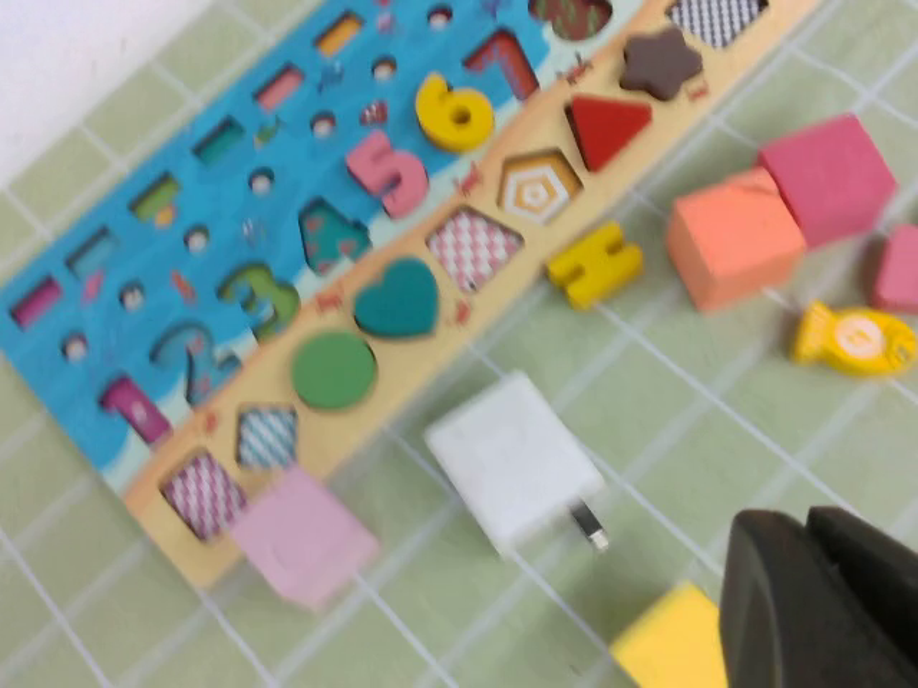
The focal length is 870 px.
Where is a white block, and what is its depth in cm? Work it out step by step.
Pixel: (512, 463)
Endpoints: (474, 516), (580, 445)
Span in the image = √((580 - 474)² + (516 - 445)²) = 128 px
Real span ≈ 4.6 cm
Distance = focal length · real span / span in the image = 870 · 4.6 / 128 = 31.3 cm
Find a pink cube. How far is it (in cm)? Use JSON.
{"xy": [301, 538], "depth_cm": 31.1}
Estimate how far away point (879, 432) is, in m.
0.33
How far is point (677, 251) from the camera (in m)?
0.35
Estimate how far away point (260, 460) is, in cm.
35.9
